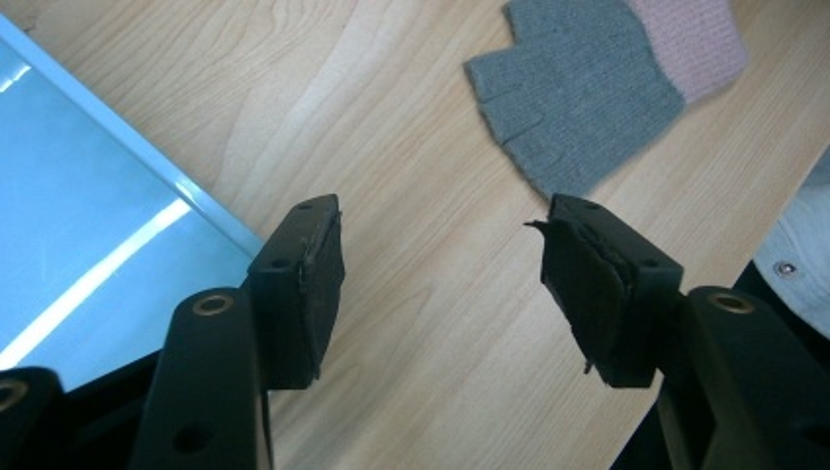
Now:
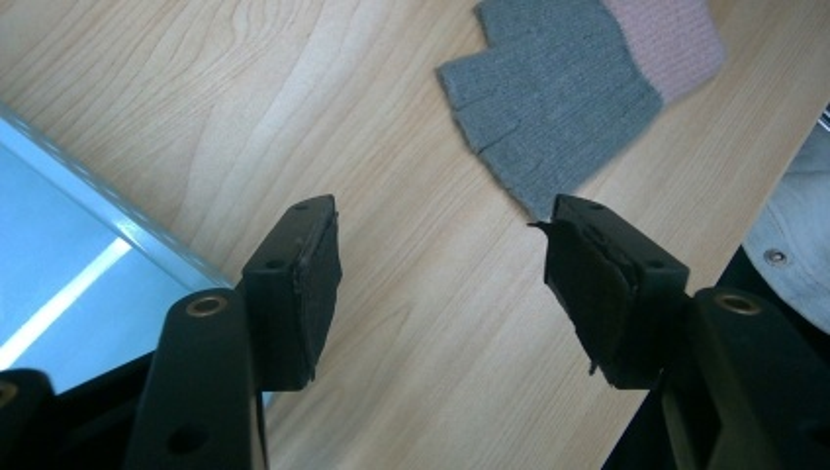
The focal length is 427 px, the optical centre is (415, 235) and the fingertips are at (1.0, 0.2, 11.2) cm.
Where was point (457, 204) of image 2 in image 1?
[480, 193]
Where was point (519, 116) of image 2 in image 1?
[543, 110]
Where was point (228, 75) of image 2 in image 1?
[265, 61]
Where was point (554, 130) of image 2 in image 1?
[578, 125]
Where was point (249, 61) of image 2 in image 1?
[286, 49]
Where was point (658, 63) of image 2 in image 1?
[681, 64]
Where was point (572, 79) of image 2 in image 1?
[596, 77]
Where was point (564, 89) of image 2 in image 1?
[588, 86]
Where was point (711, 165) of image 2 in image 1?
[732, 167]
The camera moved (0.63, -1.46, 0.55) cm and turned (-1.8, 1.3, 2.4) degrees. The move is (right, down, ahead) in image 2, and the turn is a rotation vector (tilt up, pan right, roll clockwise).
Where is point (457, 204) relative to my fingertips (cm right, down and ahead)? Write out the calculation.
Same point in image 1: (480, 193)
Lens distortion: small
Without the rotation = (480, 193) rotated by (1.8, -1.3, -2.4) degrees = (468, 177)
Shift in y = 177 - 204 = -27 px
Pixels from centre = 177 - 235 = -58 px
Depth = (focal length * move down - pixels from centre * move ahead) / shift = (427 * (-1.46) - (-58) * 0.55) / (-27) = (-623.42 - (-31.9)) / (-27) = -591.52 / (-27) = 21.9 cm
Right of the camera = (x - centre x) * depth / focal length = (457 - 415) * 21.9 / 427 = 2.2 cm
Down from the camera = (y - centre y) * depth / focal length = (204 - 235) * 21.9 / 427 = -1.6 cm
Offset = (right, down, depth) - fingertips = (2.2, -1.6, 21.9) - (1.0, 0.2, 11.2) = (1.2, -1.8, 10.7) cm
Between the fingers? no
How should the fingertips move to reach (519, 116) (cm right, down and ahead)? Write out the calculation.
Same point in image 1: (543, 110)
Lens distortion: small
Without the rotation = (543, 110) rotated by (1.8, -1.3, -2.4) degrees = (528, 91)
Shift in y = 91 - 116 = -25 px
Pixels from centre = 91 - 235 = -144 px
Depth = (focal length * move down - pixels from centre * move ahead) / shift = (427 * (-1.46) - (-144) * 0.55) / (-25) = (-623.42 - (-79.2)) / (-25) = -544.22 / (-25) = 21.8 cm
Right of the camera = (x - centre x) * depth / focal length = (519 - 415) * 21.8 / 427 = 5.3 cm
Down from the camera = (y - centre y) * depth / focal length = (116 - 235) * 21.8 / 427 = -6.1 cm
Offset = (right, down, depth) - fingertips = (5.3, -6.1, 21.8) - (1.0, 0.2, 11.2) = (4.3, -6.3, 10.6) cm
Between the fingers? no
